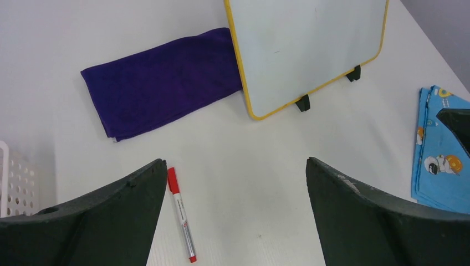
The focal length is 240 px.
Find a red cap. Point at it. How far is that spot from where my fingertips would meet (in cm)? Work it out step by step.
Where the fingertips would meet: pixel (235, 163), depth ≈ 14.9 cm
Red cap: pixel (173, 187), depth ≈ 36.9 cm
Ahead = object depth − fingertip depth = 36.9 − 14.9 = 22.0 cm
Right of the fingertips ≈ -9.9 cm
Down from the fingertips ≈ 6.4 cm
Distance = √(ahead² + right² + down²) = √(22.0² + (-9.9)² + 6.4²) = 25.0 cm
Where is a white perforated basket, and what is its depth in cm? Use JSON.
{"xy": [18, 172], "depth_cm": 30.2}
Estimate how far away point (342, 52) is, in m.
0.464
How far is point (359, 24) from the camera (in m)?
0.454
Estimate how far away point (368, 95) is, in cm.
52.1
